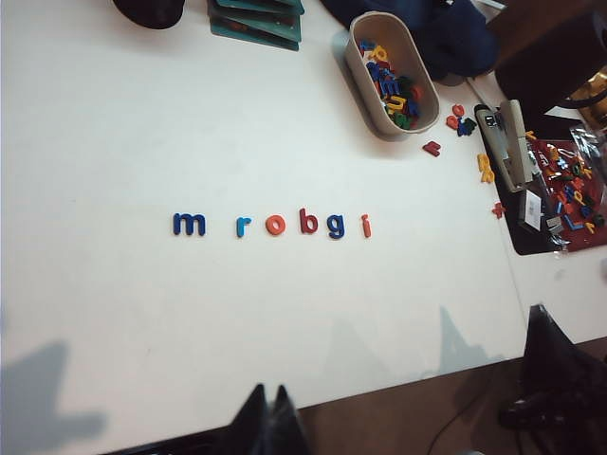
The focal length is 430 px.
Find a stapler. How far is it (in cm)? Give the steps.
Location: (503, 125)
Endpoints: (497, 110), (516, 192)
Size in the image = sqrt((516 - 497)**2 + (192 - 110)**2) = 84 px
True size ~ 15.0 cm
Depth = focal length * true size / size in the image = 430 * 15.0 / 84 = 76.8 cm
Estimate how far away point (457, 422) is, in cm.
151.8
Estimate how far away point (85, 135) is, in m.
0.452
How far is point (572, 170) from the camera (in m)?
0.866
